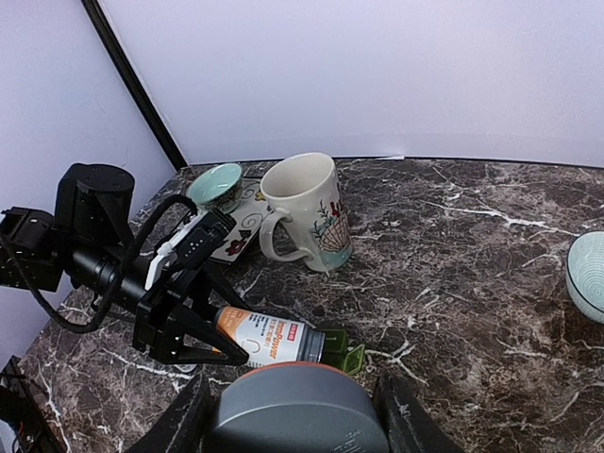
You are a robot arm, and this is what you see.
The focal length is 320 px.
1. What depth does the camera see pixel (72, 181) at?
Close to 23.5 cm.
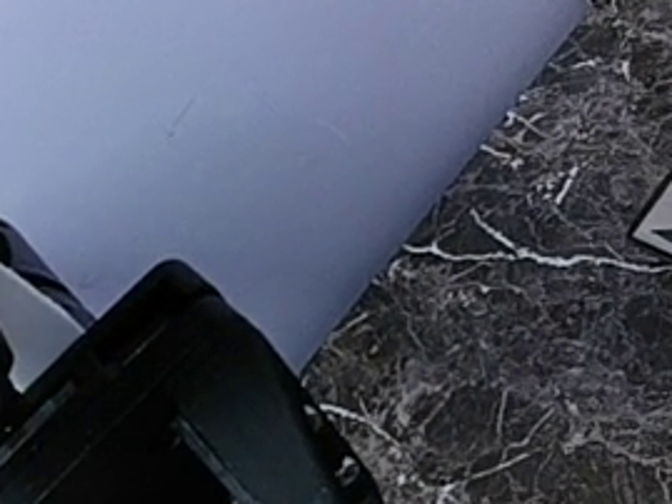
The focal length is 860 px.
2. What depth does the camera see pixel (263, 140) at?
Close to 74.0 cm.
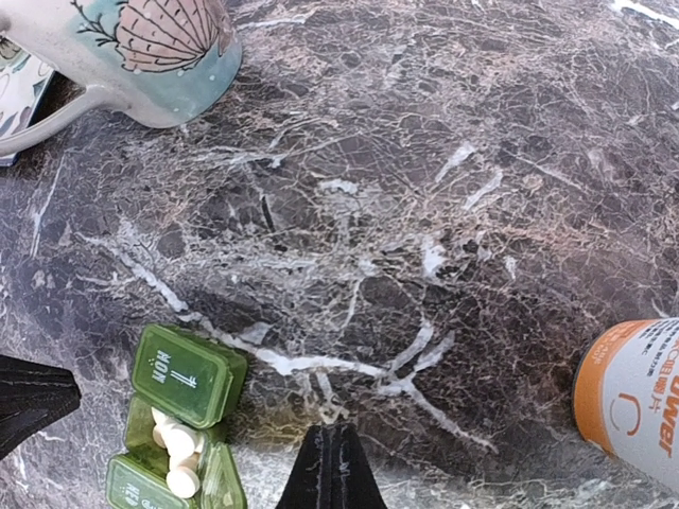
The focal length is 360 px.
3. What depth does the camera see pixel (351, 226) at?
Close to 14.1 cm.
